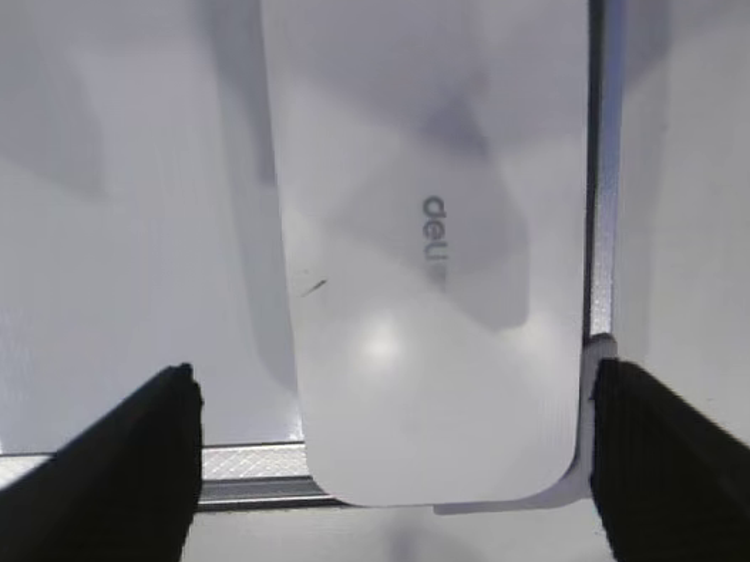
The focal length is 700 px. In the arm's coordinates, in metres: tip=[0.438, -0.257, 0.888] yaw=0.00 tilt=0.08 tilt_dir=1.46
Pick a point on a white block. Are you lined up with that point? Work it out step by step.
White block: pixel (427, 201)
Where the gripper would land: (391, 327)
Error right in the image ≈ 0.008 m
Error up in the image ≈ 0.028 m
Image right, in the arm's axes = (cos(yaw), sin(yaw)) = (cos(0.00), sin(0.00)) = (1.000, 0.000)
Image up, in the arm's axes = (-sin(yaw), cos(yaw)) = (0.000, 1.000)
Move = error right · image right + error up · image up = 0.008 · (1.000, 0.000) + 0.028 · (0.000, 1.000) = (0.008, 0.028) m
Goal = tip + move = (0.438, -0.257) + (0.008, 0.028) = (0.446, -0.229) m
Distance to move = √(0.008² + 0.028²) = 0.029 m
Lined up (within 0.02 m)? 0.029 ≥ 0.02, so no
